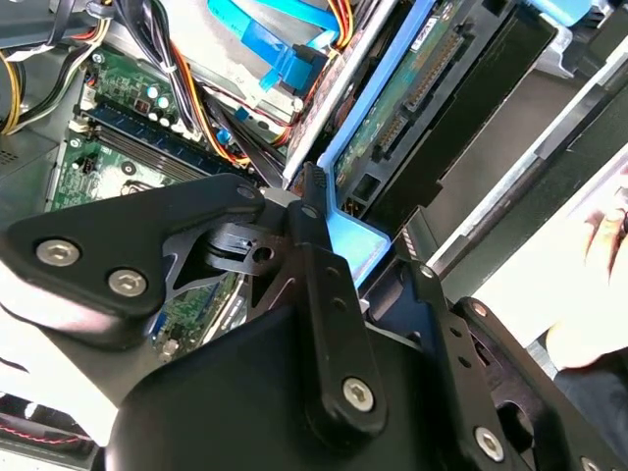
what is distance of pixel (597, 367) to the camera
Use m. Format: JSON

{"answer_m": 0.538}

Is pixel (49, 202) in front of the disk at (425, 86), as seen from the camera? Format: JSON

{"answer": false}

Tell me the distance from the viewpoint to pixel (216, 125). Use m. Format: JSON

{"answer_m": 0.260}

With pixel (303, 417) as zero, what's the depth of pixel (526, 160) in m? Format: JSON

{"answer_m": 0.092}

Give me the range from the camera to pixel (462, 449). Use m. Format: JSON

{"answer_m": 0.065}

what is distance of pixel (543, 248) to the camera
Use m. Format: JSON

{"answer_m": 0.380}

